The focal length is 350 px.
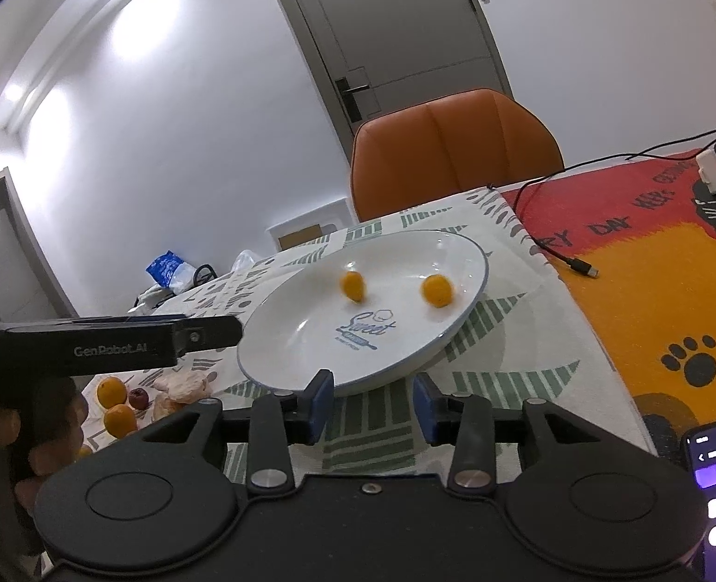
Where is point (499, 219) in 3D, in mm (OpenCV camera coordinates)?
(149, -76, 340)

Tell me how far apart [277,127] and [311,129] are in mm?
179

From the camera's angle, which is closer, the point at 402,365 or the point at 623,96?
the point at 402,365

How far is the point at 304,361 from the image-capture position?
0.276 m

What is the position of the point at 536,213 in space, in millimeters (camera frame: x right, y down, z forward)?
(212, -93, 367)

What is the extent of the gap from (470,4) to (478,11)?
5.4 cm

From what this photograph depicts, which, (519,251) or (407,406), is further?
(519,251)

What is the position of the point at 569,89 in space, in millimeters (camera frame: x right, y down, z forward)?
(702, -686, 862)

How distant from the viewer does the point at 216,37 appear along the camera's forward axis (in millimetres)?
1339

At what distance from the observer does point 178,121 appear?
61.90 inches

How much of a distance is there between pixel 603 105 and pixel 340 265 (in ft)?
3.153

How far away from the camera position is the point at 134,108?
152.8 centimetres

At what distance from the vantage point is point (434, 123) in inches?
28.45

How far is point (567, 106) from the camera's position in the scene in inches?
36.68

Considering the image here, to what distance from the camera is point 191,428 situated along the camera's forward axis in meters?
0.079

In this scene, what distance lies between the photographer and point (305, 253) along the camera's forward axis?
528 millimetres

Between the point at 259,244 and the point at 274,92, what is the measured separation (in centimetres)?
83.8

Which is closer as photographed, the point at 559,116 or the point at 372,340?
the point at 372,340

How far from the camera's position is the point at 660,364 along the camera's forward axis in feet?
0.463

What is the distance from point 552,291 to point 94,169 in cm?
255.5

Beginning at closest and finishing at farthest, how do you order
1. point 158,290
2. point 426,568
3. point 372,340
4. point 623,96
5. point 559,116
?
point 426,568 < point 372,340 < point 623,96 < point 559,116 < point 158,290

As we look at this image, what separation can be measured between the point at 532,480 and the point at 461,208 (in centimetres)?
43.1

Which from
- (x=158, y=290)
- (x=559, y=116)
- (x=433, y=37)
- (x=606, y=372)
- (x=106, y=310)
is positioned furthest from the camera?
(x=106, y=310)
